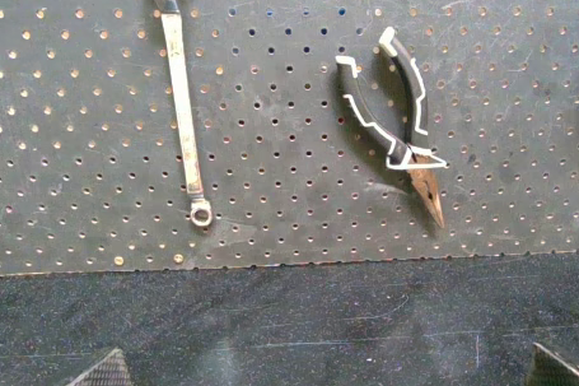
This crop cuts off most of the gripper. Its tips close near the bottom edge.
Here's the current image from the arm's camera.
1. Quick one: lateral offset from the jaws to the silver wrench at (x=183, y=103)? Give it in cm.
11.6 centimeters to the left, more or less.
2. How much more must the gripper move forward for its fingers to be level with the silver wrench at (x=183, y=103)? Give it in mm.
Something like 238 millimeters.
